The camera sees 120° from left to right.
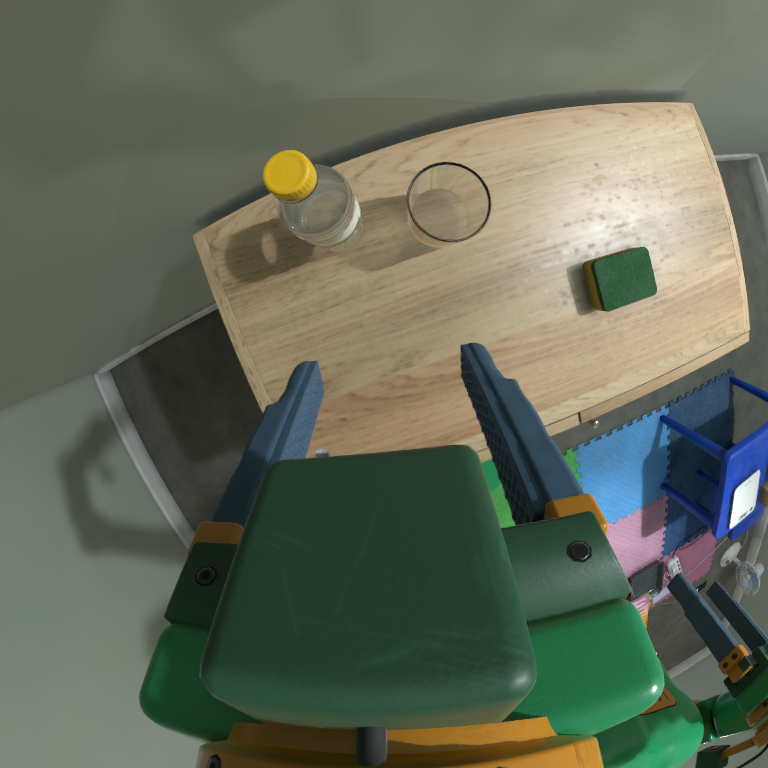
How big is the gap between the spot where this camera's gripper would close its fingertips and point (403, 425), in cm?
29.8

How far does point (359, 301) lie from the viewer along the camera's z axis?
1.379ft

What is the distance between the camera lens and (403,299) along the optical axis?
0.42 metres

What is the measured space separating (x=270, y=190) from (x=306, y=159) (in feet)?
0.09

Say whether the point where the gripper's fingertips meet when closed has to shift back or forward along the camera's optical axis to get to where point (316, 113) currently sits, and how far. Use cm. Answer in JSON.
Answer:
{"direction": "forward", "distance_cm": 10.3}

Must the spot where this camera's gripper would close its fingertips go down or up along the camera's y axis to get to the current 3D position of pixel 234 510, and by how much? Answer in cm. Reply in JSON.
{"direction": "down", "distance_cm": 4.0}

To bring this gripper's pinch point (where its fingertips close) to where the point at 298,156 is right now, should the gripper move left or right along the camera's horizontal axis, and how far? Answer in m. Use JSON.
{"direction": "left", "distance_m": 0.054}

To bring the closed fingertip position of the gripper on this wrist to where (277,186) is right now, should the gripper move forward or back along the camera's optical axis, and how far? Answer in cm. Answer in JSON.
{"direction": "forward", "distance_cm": 2.3}

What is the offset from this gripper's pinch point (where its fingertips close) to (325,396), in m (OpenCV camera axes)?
(-0.076, 0.023, 0.283)

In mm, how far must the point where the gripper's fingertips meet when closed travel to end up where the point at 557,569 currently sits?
127

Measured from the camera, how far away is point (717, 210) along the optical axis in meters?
0.36

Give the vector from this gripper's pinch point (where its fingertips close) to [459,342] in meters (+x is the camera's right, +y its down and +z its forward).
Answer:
(0.087, -0.042, 0.262)

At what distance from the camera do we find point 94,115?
0.13 meters

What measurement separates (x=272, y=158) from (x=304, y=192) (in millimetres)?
30

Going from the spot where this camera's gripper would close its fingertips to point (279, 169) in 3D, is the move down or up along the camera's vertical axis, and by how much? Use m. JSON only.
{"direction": "up", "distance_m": 0.122}

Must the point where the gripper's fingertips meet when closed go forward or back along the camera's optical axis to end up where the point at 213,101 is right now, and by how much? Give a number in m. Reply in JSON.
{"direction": "forward", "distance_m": 0.022}

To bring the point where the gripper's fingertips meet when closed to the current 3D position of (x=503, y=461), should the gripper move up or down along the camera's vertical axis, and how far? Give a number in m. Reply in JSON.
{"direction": "down", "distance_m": 0.030}

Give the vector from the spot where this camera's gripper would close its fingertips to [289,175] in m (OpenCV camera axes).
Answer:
(-0.060, -0.117, 0.021)

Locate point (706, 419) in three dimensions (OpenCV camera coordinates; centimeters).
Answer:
(155.6, 17.1, 127.4)

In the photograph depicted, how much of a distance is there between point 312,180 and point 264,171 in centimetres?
3.1
